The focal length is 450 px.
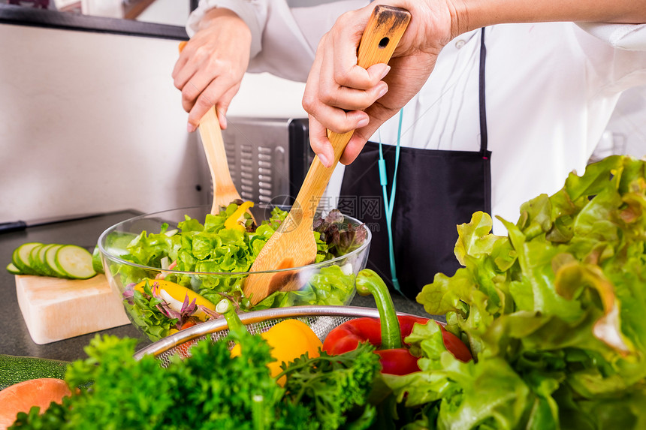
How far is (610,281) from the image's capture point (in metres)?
0.22

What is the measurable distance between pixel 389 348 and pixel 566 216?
18cm

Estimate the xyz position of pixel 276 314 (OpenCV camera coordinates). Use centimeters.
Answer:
(-5, 10, 46)

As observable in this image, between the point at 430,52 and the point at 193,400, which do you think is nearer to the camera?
the point at 193,400

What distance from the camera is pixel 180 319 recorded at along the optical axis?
57cm

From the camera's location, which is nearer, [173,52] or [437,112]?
[437,112]

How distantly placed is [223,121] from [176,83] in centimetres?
12

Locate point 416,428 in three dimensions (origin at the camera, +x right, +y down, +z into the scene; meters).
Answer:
(0.06, 0.13, 0.28)

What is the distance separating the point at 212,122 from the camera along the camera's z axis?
0.89m

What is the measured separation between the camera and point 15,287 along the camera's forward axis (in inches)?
41.3

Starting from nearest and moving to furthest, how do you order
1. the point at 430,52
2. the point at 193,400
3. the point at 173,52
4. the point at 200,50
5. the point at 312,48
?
the point at 193,400
the point at 430,52
the point at 200,50
the point at 312,48
the point at 173,52

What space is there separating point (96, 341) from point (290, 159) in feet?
3.65

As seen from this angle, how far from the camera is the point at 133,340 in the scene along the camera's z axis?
23cm

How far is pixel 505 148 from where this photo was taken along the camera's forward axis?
3.10ft

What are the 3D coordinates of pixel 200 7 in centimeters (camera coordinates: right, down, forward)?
(-32, -54, 116)

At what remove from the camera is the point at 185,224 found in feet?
2.62

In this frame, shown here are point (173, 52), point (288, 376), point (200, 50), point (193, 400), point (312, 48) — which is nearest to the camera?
point (193, 400)

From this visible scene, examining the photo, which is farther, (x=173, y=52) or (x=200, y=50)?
(x=173, y=52)

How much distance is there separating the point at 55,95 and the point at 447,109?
1.29m

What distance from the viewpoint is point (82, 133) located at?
158cm

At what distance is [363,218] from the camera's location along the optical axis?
3.73ft

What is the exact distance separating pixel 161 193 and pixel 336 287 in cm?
139

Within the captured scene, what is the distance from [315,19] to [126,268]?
96 cm
